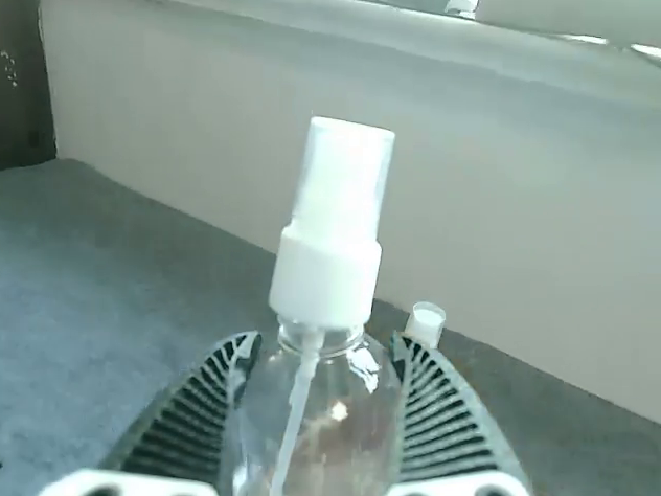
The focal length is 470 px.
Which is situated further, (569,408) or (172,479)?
(569,408)

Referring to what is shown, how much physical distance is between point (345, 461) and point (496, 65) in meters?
0.308

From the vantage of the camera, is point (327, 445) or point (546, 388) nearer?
point (327, 445)

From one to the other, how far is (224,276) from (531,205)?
0.292 metres

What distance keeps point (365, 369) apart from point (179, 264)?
41.0 cm

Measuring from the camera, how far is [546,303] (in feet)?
1.305

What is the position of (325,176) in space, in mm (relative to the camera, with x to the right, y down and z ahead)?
(-1, -15, 97)

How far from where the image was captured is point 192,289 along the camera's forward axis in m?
0.450

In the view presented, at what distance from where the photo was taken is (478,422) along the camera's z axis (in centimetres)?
8.7

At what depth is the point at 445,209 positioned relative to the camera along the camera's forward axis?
1.361 ft

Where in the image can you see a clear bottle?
[320,416]

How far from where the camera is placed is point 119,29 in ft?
1.736

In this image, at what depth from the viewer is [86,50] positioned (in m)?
0.568

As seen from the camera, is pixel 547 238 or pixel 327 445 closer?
pixel 327 445

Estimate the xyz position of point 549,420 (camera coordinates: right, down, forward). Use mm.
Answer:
(173, 136, 370)

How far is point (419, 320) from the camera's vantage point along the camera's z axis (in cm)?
23.7

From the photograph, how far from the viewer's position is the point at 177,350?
380mm

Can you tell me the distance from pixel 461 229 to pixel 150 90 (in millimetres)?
380
